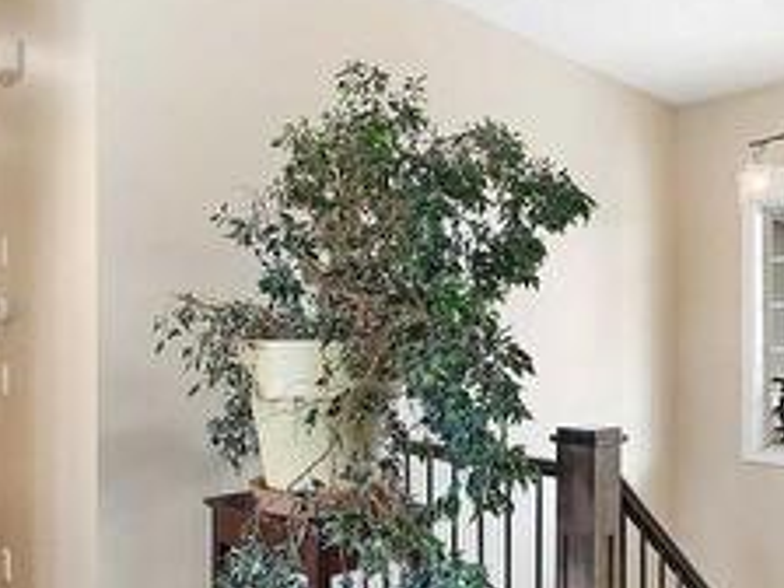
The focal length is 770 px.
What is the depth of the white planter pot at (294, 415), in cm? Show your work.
Edges: (289, 339), (309, 488)
Real span ≈ 33.9 cm
Span in pixels = √((309 − 289)² + (488 − 339)²) = 150 px
Distance = focal length × real span ÷ span in pixels = 770 × 33.9 ÷ 150 = 174.0 cm
